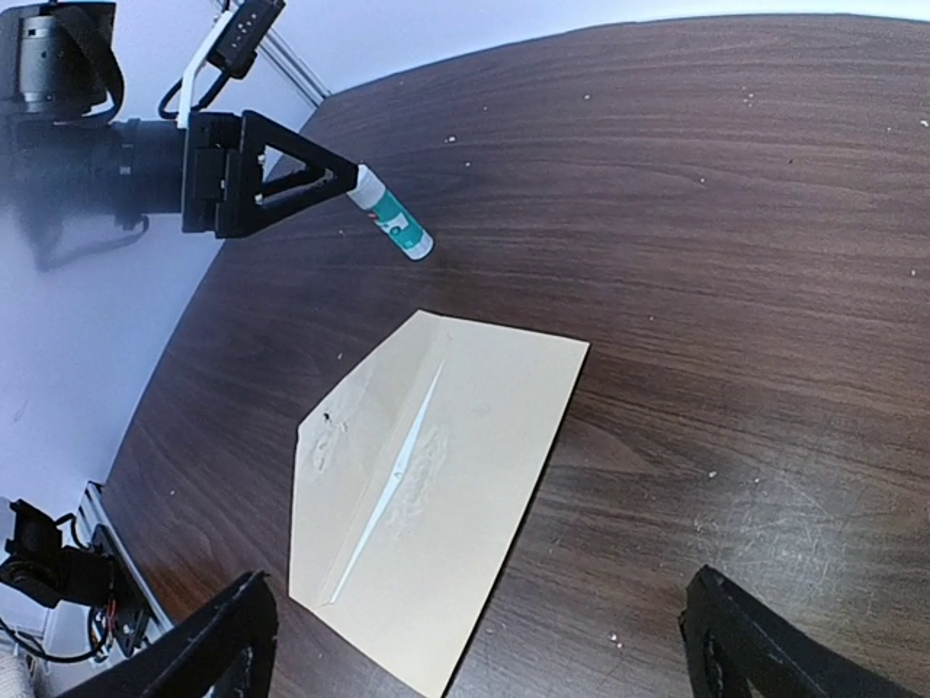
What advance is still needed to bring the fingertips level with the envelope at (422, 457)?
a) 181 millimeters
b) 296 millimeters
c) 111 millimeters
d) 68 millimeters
a
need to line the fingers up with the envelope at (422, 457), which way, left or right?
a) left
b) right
a
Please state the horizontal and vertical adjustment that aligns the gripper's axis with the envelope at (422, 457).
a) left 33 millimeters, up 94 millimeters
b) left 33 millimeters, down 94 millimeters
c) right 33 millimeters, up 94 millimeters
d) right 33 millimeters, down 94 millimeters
b
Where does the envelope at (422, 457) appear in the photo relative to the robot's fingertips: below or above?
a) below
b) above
b
